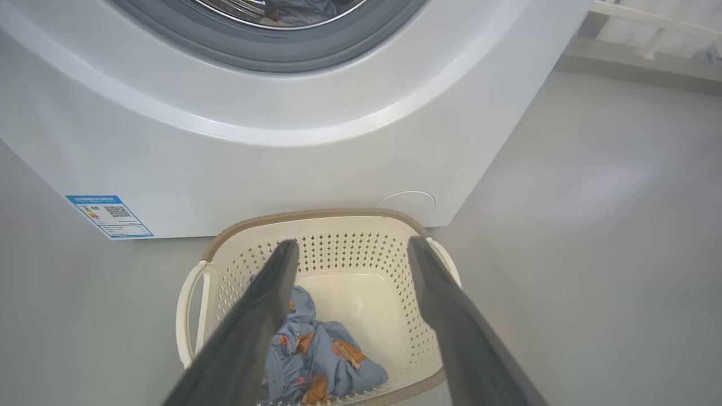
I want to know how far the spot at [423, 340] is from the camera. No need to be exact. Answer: About 0.35 metres
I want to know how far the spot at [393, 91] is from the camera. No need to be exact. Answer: About 0.28 metres
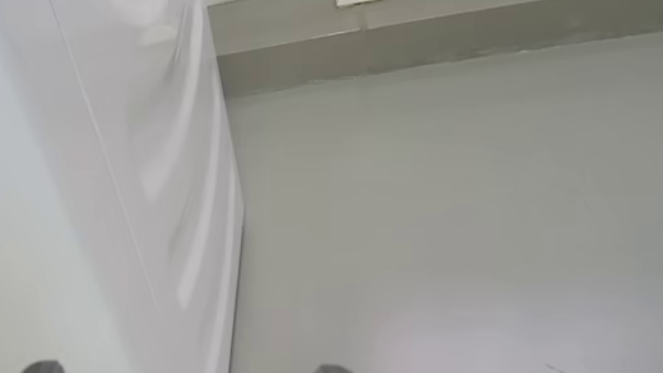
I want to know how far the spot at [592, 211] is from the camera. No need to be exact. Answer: About 0.66 metres
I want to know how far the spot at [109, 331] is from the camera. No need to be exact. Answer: About 0.27 metres
